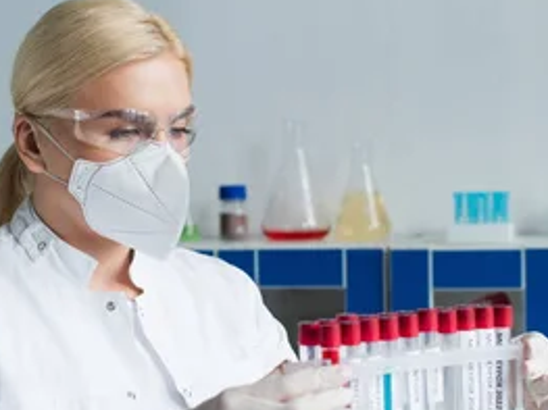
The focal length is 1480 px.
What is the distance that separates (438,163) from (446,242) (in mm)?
289

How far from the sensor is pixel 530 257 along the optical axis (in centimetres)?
283

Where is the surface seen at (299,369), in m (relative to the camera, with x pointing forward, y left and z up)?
(1.33, -0.02, -0.15)

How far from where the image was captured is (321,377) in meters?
1.31

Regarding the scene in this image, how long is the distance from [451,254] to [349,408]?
1531mm

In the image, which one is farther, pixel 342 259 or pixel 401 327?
pixel 342 259

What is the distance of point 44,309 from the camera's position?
163 cm

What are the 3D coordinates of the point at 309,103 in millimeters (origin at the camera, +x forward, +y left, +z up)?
(3175, -76, 218)

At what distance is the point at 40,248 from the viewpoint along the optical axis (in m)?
1.68

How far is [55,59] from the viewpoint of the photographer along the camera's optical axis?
161cm

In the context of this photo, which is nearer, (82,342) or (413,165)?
(82,342)

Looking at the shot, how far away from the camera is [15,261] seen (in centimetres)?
166

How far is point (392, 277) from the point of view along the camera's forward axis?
287cm

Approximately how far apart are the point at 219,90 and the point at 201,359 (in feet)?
5.11

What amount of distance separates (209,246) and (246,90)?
1.36 ft

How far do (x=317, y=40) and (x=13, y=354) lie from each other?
170 centimetres

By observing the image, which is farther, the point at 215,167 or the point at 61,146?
the point at 215,167

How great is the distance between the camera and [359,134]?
3.16 meters

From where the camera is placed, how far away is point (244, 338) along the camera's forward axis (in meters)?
1.79

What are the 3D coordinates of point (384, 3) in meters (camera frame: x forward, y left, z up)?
(3.14, -0.23, 0.42)

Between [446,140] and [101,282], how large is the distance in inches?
61.1
